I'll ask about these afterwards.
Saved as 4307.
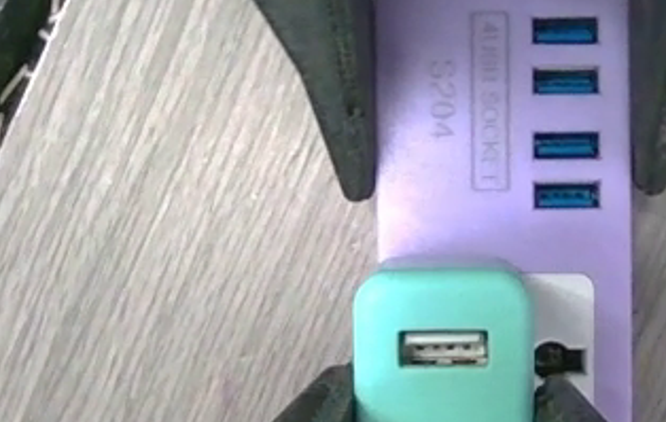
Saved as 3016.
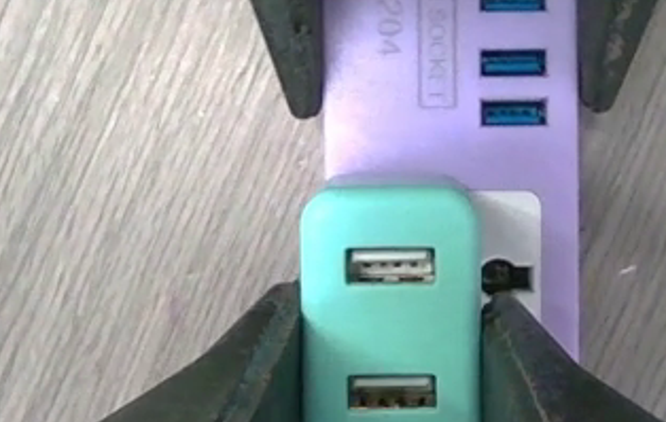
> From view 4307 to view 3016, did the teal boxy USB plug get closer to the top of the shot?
yes
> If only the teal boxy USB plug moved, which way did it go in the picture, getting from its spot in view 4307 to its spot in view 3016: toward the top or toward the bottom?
toward the top
